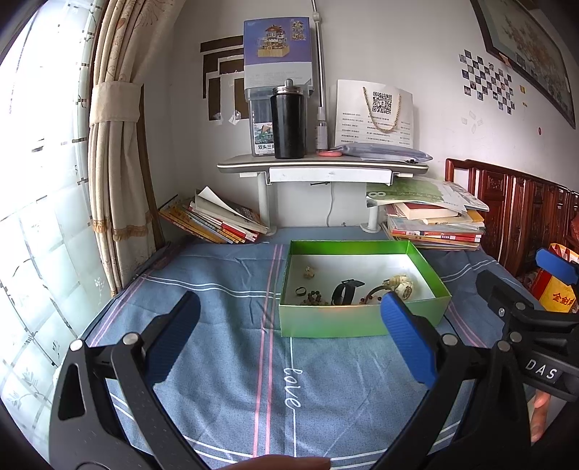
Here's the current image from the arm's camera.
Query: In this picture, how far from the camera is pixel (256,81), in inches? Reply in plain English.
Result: 20.2 inches from the camera.
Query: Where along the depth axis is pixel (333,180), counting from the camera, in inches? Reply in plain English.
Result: 16.5 inches.
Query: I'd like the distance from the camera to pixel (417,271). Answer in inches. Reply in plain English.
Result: Roughly 16.0 inches from the viewpoint.
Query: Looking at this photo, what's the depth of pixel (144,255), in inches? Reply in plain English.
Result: Somewhere near 19.4 inches.
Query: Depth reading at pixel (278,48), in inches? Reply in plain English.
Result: It's 18.5 inches away.
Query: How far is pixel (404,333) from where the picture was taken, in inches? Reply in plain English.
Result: About 3.2 inches from the camera.
